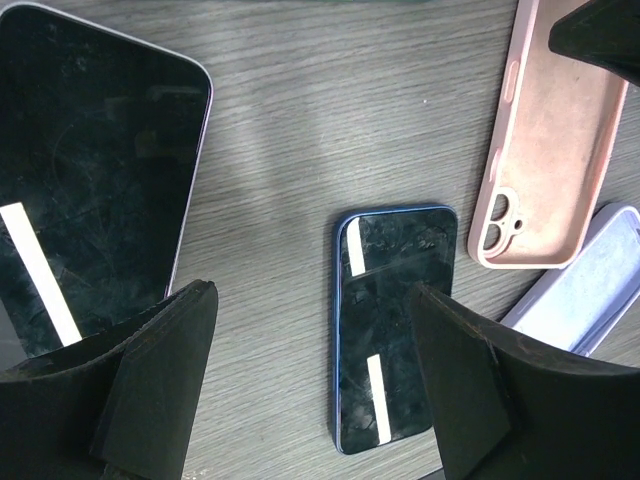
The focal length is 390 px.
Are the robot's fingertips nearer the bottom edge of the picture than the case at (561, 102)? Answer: Yes.
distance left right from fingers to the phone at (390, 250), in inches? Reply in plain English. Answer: The horizontal offset in the image from the tool tip to the phone at (390, 250) is 1.5 inches to the right.
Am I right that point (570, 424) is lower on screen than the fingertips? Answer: Yes.
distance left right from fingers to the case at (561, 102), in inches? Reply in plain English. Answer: The horizontal offset in the image from the tool tip to the case at (561, 102) is 5.4 inches to the right.
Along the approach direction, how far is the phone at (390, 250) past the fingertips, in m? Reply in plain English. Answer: The forward offset of the phone at (390, 250) from the gripper's fingertips along the gripper's axis is 0.043 meters.
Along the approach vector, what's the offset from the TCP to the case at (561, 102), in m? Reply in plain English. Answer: The remaining forward travel before the fingers are even with the case at (561, 102) is 0.114 meters.
